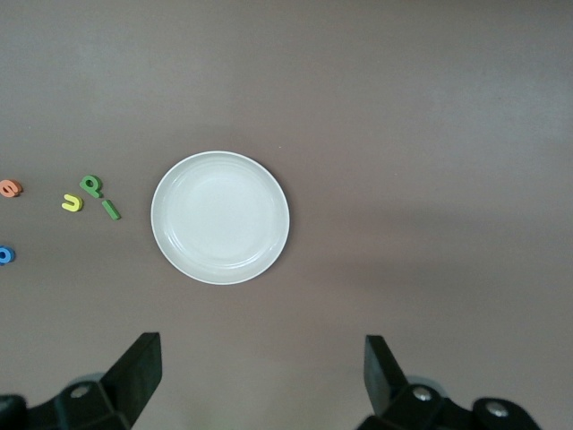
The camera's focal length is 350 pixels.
pixel (167, 210) / pixel (195, 64) distance (cm)	21
camera range to pixel (536, 277) (cm)	55
deeper of pixel (195, 64) and pixel (235, 402)	pixel (235, 402)
pixel (149, 168) depth (cm)	51
farther from viewpoint pixel (78, 386) vs pixel (167, 210)	pixel (167, 210)
point-to-point distance pixel (149, 168)–pixel (235, 402) (cm)	42
